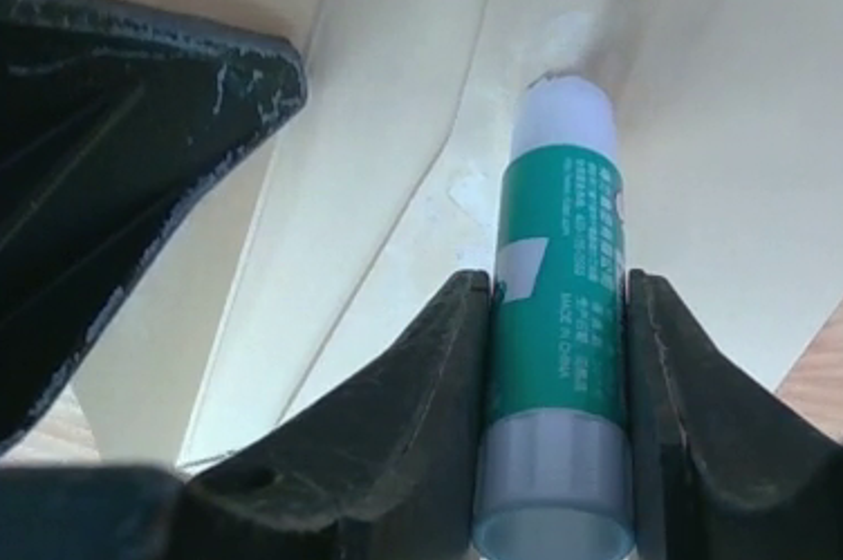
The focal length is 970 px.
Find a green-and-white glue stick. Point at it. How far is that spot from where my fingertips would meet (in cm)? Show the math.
Where the fingertips would meet: pixel (514, 301), depth ≈ 14.9 cm
Green-and-white glue stick: pixel (552, 527), depth ≈ 10.8 cm
Forward = object depth - fingertip depth = 10.8 - 14.9 = -4.1 cm
Right of the fingertips ≈ 0.6 cm
Down from the fingertips ≈ 2.1 cm
Total distance = √(forward² + right² + down²) = √((-4.1)² + 0.6² + 2.1²) = 4.6 cm
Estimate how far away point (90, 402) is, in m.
0.211
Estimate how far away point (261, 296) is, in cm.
19.4
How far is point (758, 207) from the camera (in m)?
0.178
